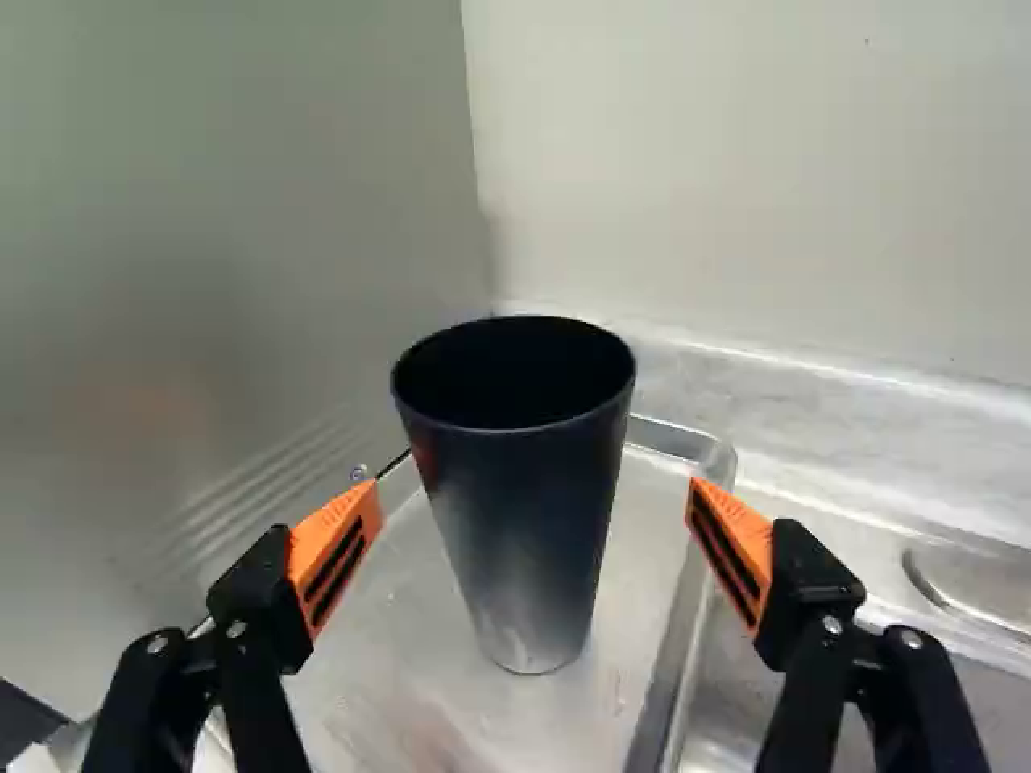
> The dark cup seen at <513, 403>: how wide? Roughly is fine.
7 cm
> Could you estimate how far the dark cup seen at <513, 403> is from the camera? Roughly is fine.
19 cm
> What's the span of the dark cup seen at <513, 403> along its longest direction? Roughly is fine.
15 cm
